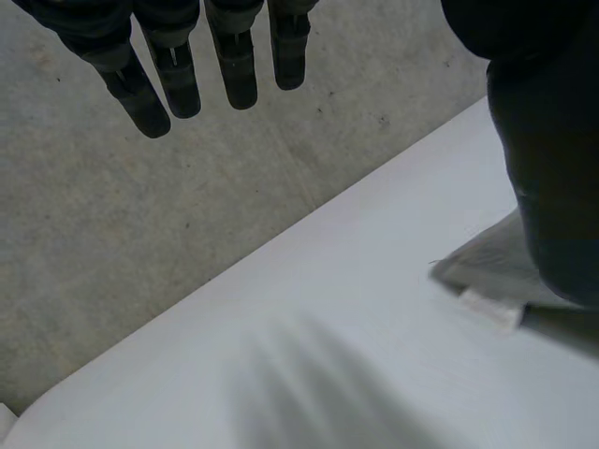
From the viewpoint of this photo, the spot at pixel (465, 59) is 781 millimeters away.
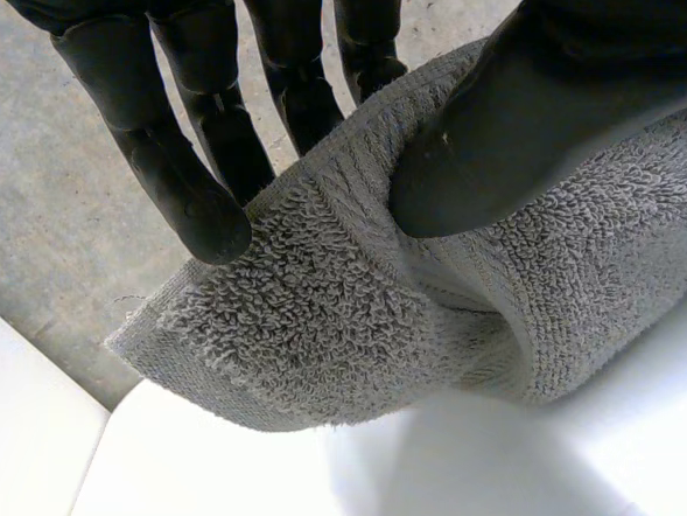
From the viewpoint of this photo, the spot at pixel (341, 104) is 641 millimeters away.
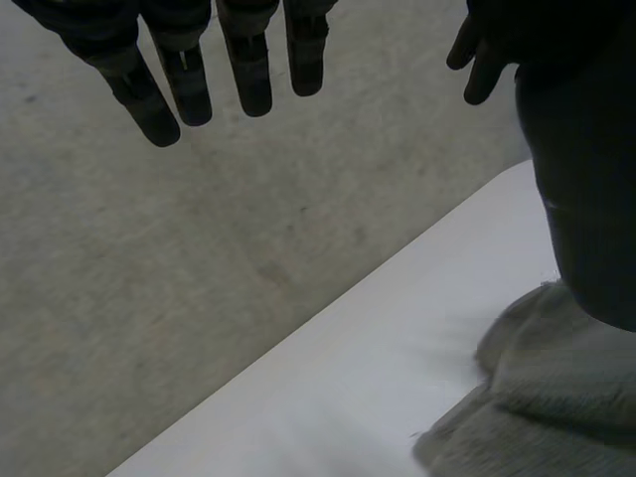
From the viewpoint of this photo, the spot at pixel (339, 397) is 401 millimeters away.
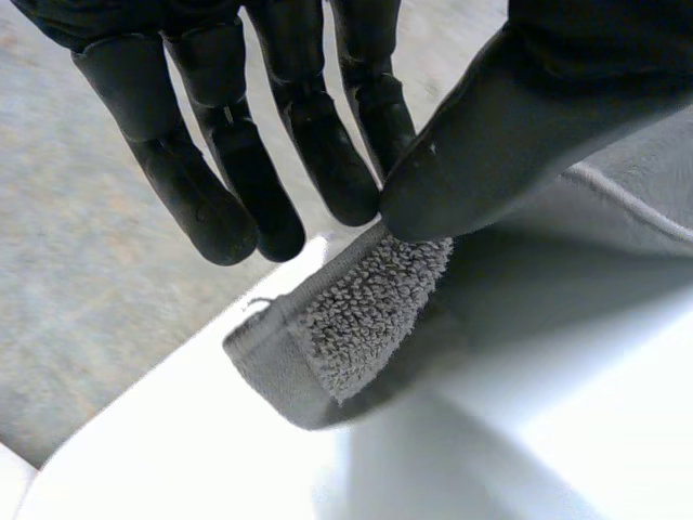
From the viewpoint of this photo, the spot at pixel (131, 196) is 544 millimeters away.
